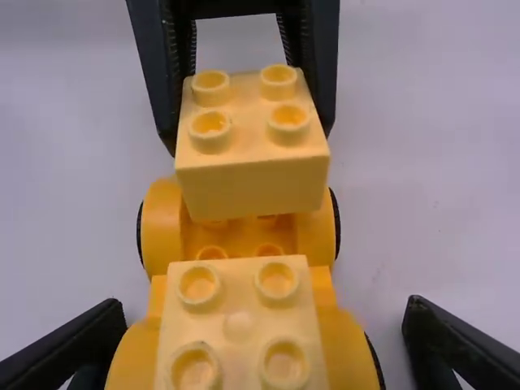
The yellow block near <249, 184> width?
3.2 centimeters
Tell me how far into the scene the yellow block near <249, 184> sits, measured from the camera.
7.0 centimeters
